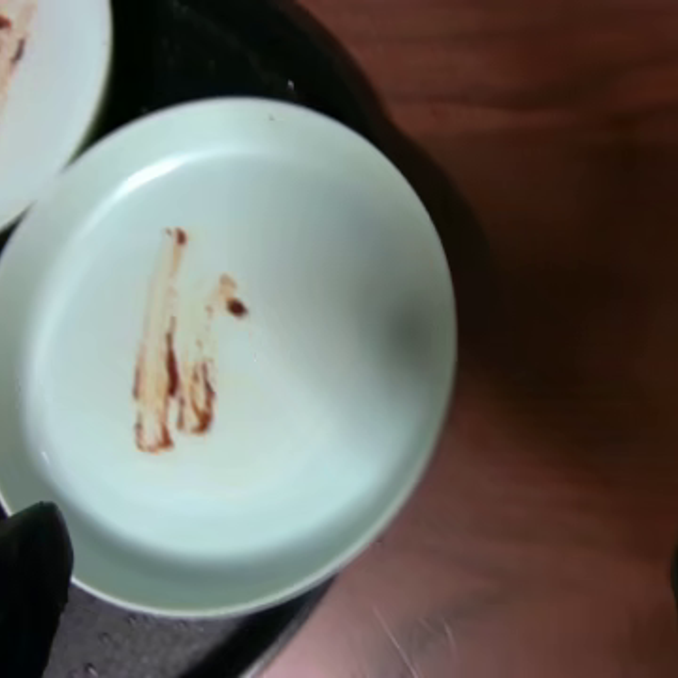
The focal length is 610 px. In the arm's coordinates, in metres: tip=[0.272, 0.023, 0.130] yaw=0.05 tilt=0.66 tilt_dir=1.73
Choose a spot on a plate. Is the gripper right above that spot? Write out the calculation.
Plate: pixel (215, 349)
Going straight down, the gripper lands at: (390, 519)
Offset right in the picture ≈ -0.065 m
Offset up in the picture ≈ 0.058 m
Picture right, in the arm's axes = (cos(yaw), sin(yaw)) = (cos(0.05), sin(0.05)) = (0.999, 0.050)
Picture up, in the arm's axes = (-sin(yaw), cos(yaw)) = (-0.050, 0.999)
Move = offset right × picture right + offset up × picture up = -0.065 × (0.999, 0.050) + 0.058 × (-0.050, 0.999) = (-0.068, 0.055) m
Target = tip + move = (0.272, 0.023) + (-0.068, 0.055) = (0.204, 0.078) m
Distance to move = √((-0.068)² + 0.055²) = 0.087 m
Lined up (within 0.02 m)? 0.087 ≥ 0.02, so no
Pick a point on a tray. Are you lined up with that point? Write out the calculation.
Tray: pixel (200, 48)
Going straight down, the gripper lands at: (390, 519)
Offset right in the picture ≈ -0.082 m
Offset up in the picture ≈ 0.192 m
Picture right, in the arm's axes = (cos(yaw), sin(yaw)) = (cos(0.05), sin(0.05)) = (0.999, 0.050)
Picture up, in the arm's axes = (-sin(yaw), cos(yaw)) = (-0.050, 0.999)
Move = offset right × picture right + offset up × picture up = -0.082 × (0.999, 0.050) + 0.192 × (-0.050, 0.999) = (-0.092, 0.188) m
Target = tip + move = (0.272, 0.023) + (-0.092, 0.188) = (0.180, 0.211) m
Distance to move = √((-0.092)² + 0.188²) = 0.209 m
Lined up (within 0.02 m)? 0.209 ≥ 0.02, so no
